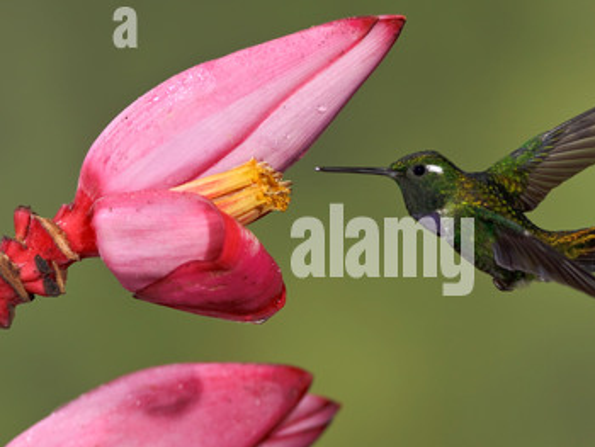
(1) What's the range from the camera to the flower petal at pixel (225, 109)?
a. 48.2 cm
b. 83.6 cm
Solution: a. 48.2 cm
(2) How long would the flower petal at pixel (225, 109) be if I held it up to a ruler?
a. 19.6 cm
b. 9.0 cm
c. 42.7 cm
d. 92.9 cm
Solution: b. 9.0 cm
